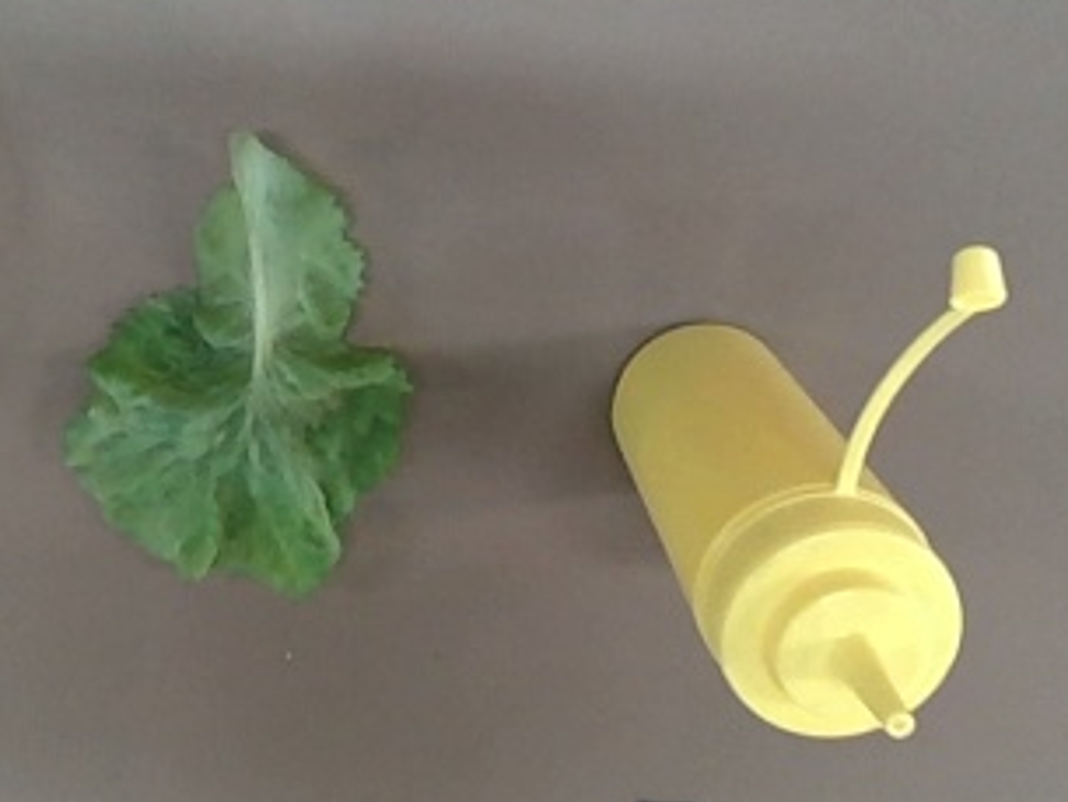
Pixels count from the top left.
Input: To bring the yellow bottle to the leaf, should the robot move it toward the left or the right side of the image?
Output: Left
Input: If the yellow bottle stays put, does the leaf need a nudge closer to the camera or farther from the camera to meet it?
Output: Closer
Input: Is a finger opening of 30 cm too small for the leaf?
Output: No
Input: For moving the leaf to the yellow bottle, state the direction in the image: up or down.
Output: Down
